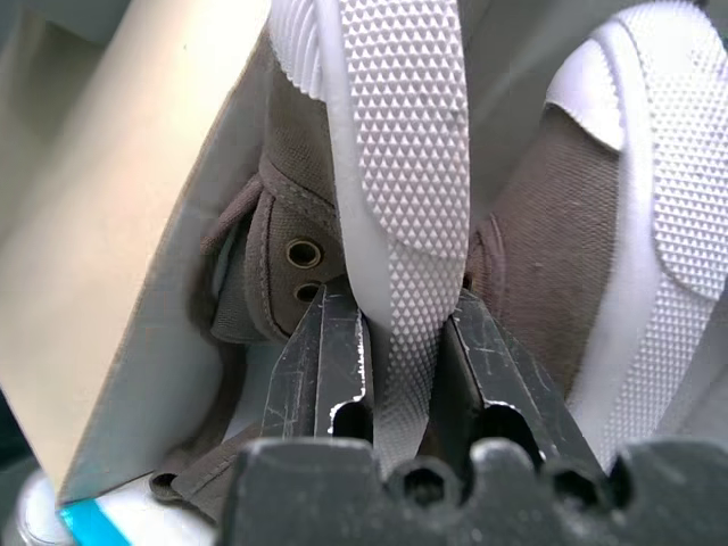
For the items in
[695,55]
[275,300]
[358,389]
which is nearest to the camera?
[358,389]

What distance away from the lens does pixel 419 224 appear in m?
0.068

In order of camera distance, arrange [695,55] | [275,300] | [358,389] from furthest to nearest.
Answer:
[275,300] > [695,55] > [358,389]

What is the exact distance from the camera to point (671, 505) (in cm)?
4.7

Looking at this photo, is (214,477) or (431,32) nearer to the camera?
(431,32)

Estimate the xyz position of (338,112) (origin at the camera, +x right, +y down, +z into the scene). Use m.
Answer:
(-0.004, -0.024, 0.065)

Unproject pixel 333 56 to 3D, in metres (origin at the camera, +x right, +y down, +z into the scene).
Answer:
(-0.004, -0.031, 0.064)

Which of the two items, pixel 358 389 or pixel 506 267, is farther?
pixel 506 267

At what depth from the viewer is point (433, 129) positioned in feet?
0.212

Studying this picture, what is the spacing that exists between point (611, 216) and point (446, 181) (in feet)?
0.138

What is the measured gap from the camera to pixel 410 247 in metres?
0.069

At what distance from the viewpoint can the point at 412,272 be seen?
0.070 m

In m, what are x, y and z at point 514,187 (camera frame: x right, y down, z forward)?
(0.035, -0.020, 0.103)

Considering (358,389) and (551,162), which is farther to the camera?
(551,162)

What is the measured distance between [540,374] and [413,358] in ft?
0.067

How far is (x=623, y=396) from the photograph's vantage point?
0.090 m

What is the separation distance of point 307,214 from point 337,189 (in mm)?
40

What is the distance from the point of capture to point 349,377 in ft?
0.204

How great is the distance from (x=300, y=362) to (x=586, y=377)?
6.0 centimetres

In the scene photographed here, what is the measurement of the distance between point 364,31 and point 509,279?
5.8 centimetres

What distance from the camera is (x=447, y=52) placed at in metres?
0.064

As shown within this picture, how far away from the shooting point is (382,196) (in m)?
0.066

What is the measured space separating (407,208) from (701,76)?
0.067 m
